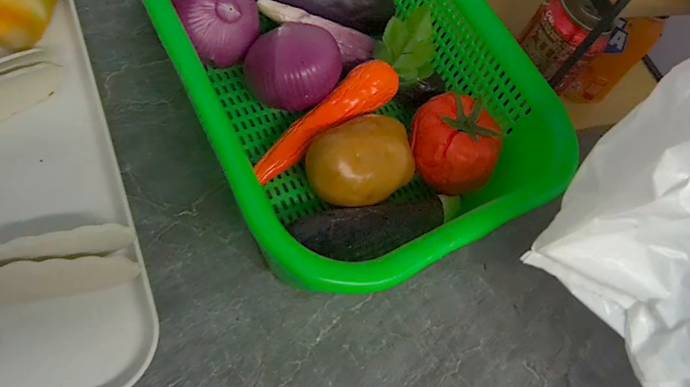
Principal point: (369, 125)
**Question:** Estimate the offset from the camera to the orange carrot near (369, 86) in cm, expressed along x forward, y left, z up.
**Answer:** (44.5, 1.0, 2.7)

